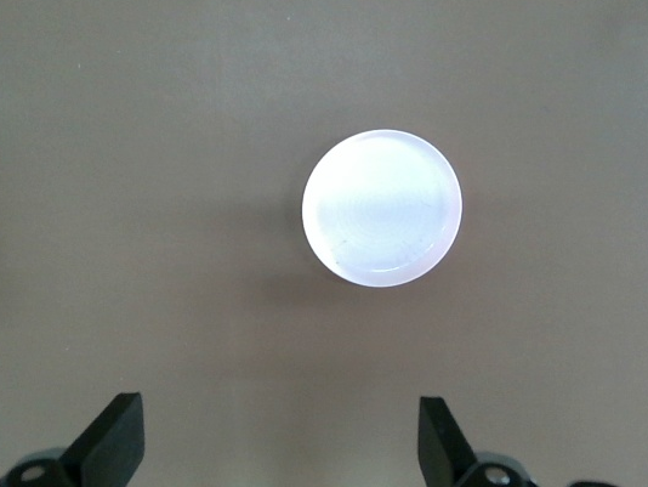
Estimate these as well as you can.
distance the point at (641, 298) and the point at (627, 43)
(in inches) approx 12.1in
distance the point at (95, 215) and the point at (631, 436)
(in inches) approx 30.0in
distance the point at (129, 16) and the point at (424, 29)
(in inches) approx 12.8in
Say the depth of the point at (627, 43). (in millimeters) The depth is 521mm.
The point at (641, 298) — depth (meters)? I'd estimate 0.596m.
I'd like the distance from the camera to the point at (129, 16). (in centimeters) It's about 50.5cm away.
